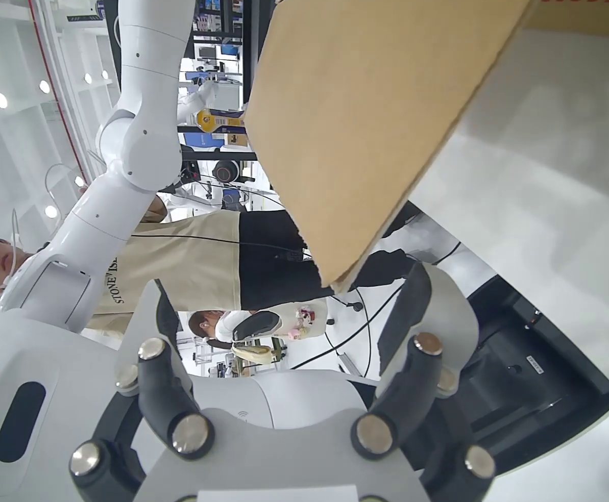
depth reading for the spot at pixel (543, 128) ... 181 millimetres.
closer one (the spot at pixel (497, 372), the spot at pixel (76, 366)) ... The spot at pixel (76, 366).
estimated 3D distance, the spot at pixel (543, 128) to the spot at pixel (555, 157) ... 25 millimetres.
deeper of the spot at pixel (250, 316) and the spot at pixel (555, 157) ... The spot at pixel (250, 316).
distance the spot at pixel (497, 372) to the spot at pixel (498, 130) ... 609 millimetres.
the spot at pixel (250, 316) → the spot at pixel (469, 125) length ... 1261 millimetres.
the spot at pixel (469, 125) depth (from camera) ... 239 millimetres.
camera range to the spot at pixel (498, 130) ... 214 millimetres.
